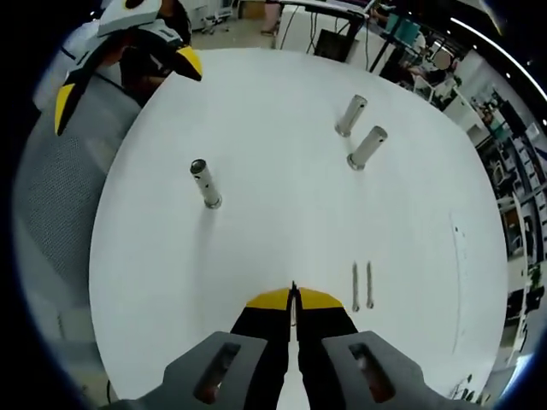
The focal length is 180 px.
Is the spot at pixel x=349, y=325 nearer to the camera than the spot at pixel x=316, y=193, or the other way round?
the spot at pixel x=349, y=325
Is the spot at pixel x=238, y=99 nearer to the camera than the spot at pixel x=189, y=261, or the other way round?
the spot at pixel x=189, y=261
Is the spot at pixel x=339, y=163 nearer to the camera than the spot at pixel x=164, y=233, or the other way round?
the spot at pixel x=164, y=233
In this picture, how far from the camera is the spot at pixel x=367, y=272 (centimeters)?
around 17.6 cm
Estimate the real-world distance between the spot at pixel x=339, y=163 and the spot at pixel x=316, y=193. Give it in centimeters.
around 5.9 cm
